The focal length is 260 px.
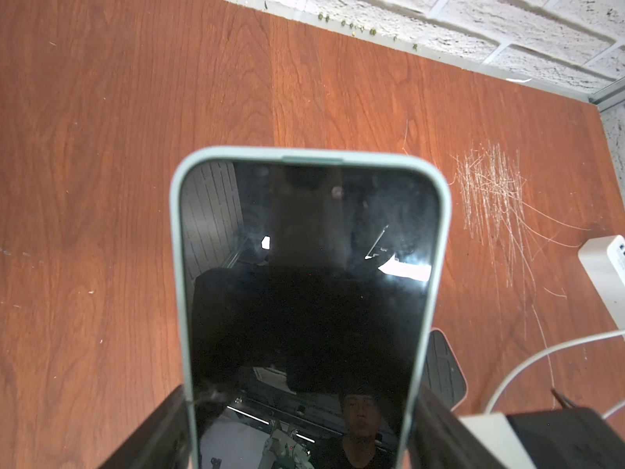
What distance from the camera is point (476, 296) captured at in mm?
312

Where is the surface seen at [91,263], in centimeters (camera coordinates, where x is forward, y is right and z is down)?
(19.6, -17.1, 2.1)

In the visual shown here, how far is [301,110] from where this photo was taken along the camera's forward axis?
0.934 ft

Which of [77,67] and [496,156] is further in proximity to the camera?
[496,156]

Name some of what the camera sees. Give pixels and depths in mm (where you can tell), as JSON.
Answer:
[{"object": "table", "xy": [52, 203], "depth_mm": 195}, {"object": "phone", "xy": [308, 284]}]

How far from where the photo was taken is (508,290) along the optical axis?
0.329 metres

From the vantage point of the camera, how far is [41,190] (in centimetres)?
19.5

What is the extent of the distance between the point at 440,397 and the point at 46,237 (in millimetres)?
373

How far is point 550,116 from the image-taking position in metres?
0.430

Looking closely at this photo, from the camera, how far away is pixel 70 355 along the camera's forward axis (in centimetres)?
18.2

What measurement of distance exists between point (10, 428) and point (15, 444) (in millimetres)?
10

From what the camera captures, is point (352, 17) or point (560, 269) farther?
point (560, 269)

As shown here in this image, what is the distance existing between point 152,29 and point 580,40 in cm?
57.9

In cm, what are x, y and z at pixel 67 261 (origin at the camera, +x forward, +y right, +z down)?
(19.1, -18.7, 1.9)

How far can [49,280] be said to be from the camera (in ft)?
0.610

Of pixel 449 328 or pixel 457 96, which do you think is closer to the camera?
pixel 449 328

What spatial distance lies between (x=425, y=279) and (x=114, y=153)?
0.256 metres

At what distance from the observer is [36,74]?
0.208m
